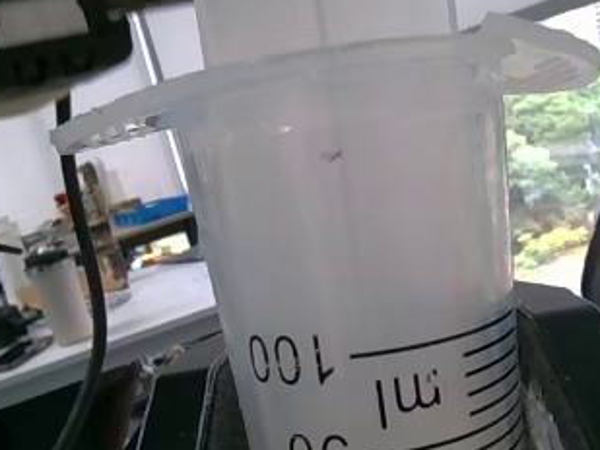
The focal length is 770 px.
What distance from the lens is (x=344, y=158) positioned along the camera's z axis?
7.0 centimetres

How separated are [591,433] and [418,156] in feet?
0.093

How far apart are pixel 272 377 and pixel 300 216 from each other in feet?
0.053

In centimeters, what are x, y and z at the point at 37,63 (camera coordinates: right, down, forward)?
(-4.7, -2.9, 14.1)

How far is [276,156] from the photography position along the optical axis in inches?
2.78

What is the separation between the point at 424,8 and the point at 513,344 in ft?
0.113

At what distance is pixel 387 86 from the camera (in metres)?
0.069

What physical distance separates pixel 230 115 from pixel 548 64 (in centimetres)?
3.3

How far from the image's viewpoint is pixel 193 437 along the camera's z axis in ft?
0.233

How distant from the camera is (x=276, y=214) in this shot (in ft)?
0.235

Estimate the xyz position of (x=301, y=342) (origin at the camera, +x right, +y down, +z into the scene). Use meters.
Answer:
(0.000, 0.011, 0.072)

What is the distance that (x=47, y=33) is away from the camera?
0.141 m

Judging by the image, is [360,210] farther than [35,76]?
No

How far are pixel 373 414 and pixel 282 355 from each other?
0.034 feet

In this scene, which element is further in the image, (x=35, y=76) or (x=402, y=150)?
(x=35, y=76)

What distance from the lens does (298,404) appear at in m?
0.073

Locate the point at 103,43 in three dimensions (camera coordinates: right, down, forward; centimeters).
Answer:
(-3.6, -3.4, 14.7)

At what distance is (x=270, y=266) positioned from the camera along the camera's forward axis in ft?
0.238

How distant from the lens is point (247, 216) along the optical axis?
0.073 meters
